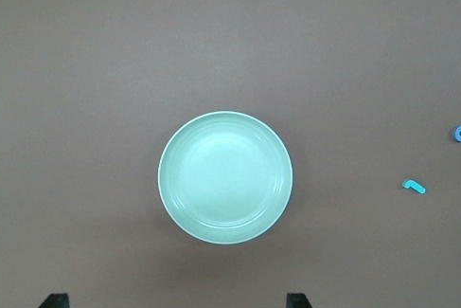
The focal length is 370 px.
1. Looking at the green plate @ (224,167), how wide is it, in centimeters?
19.7
